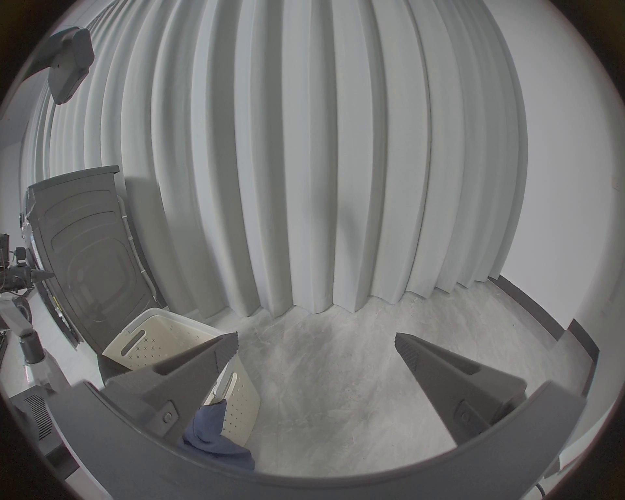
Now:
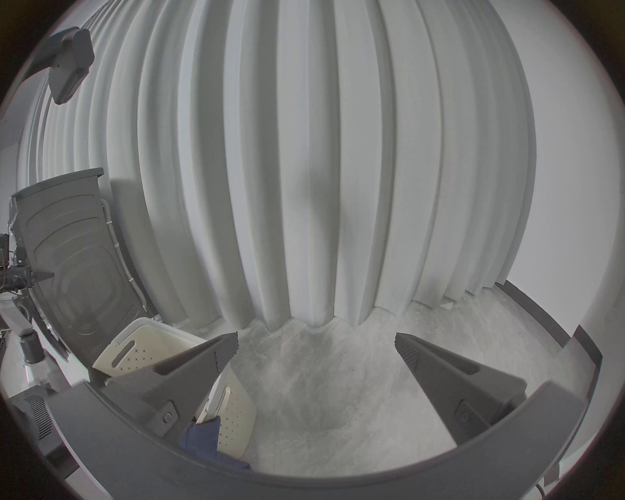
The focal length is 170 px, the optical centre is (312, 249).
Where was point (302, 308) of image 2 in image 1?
[303, 298]
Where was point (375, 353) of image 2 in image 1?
[372, 339]
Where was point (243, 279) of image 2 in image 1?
[249, 270]
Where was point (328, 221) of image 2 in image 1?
[327, 217]
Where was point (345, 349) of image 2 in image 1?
[343, 336]
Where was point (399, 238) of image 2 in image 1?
[392, 232]
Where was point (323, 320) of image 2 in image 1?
[323, 307]
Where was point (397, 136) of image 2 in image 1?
[389, 140]
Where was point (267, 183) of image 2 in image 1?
[273, 183]
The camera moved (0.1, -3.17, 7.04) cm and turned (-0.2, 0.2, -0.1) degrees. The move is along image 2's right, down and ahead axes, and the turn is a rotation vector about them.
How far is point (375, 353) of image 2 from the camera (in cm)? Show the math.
Match in image 1: (372, 339)
Lens distortion: too large to triangulate
Depth ~ 62.4 cm
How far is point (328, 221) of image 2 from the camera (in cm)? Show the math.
Match in image 1: (327, 217)
Lens distortion: small
Corrected for the turn = (327, 217) rotated by (0.2, -0.2, 0.1) degrees = (326, 216)
Shift in y = 216 - 221 = -5 px, too small to triangulate
Depth ~ 59.4 cm
